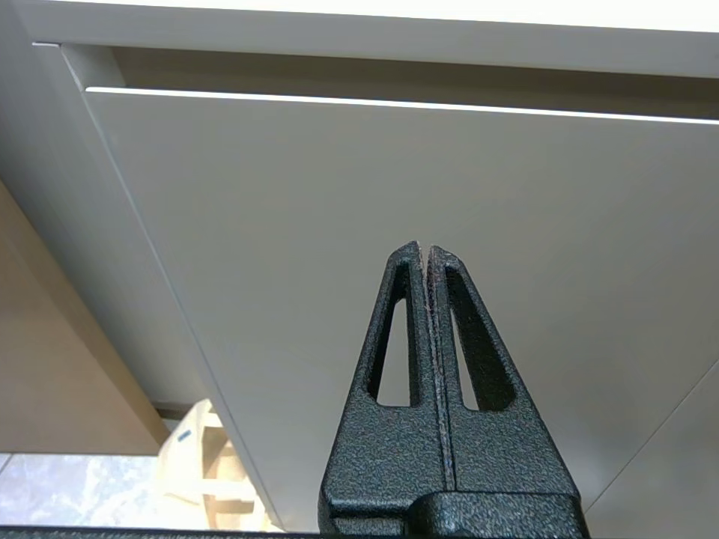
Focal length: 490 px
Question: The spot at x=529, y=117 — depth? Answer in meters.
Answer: 0.307

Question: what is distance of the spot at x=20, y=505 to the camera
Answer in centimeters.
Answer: 105.5

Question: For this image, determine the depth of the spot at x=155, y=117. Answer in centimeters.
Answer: 32.0

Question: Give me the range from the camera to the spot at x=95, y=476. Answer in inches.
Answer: 41.7

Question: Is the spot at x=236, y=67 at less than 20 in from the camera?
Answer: Yep

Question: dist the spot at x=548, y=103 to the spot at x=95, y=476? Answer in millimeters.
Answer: 1157

